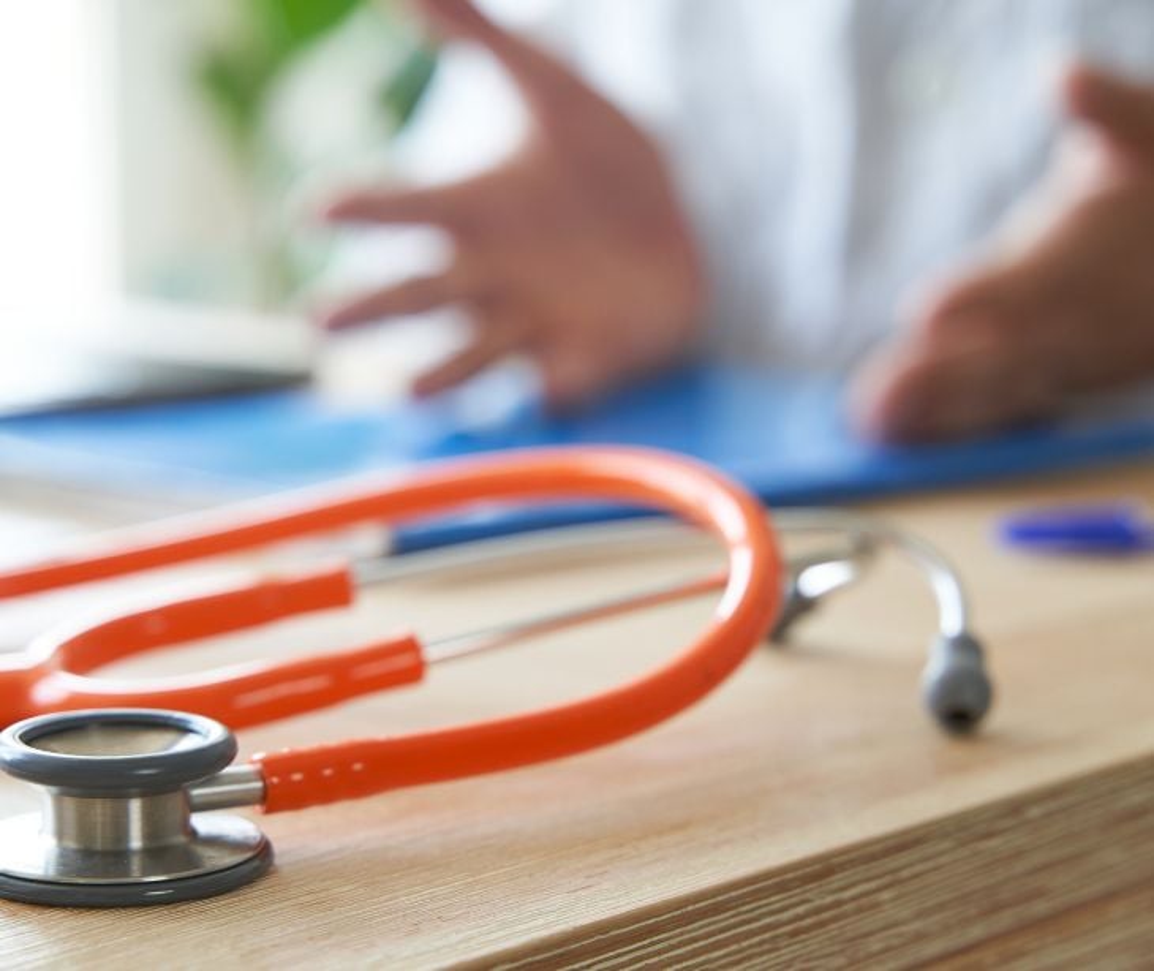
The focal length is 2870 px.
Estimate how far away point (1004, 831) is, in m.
0.741
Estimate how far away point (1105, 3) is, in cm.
150.2
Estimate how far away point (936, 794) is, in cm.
73.9
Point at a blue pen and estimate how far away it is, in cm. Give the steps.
Pixel: (1080, 530)
Edges: (999, 530), (1153, 530)
Size in the image = 1153 − 999 = 154 px
Real size ≈ 5.5 cm
Depth = focal length × real size ÷ size in the image = 2870 × 5.5 ÷ 154 = 102.5 cm
